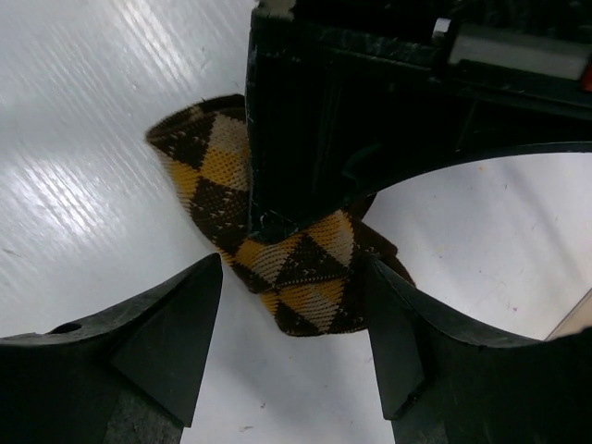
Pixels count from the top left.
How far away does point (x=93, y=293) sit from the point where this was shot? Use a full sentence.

The z-distance from the camera to point (x=93, y=293) is 17 centimeters.

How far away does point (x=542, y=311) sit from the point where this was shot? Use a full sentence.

The z-distance from the camera to point (x=542, y=311) is 25 centimeters.

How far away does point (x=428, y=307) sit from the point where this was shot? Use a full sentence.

The z-distance from the camera to point (x=428, y=307) is 9 centimeters.

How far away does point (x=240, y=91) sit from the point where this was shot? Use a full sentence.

The z-distance from the camera to point (x=240, y=91) is 18 centimeters.

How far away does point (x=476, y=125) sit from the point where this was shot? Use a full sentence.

The z-distance from the camera to point (x=476, y=125) is 10 centimeters.

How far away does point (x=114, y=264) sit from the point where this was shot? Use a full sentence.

The z-distance from the camera to point (x=114, y=264) is 17 centimeters.

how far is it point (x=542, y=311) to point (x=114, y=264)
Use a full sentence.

The distance from point (x=542, y=311) to point (x=114, y=264) is 27 centimeters.

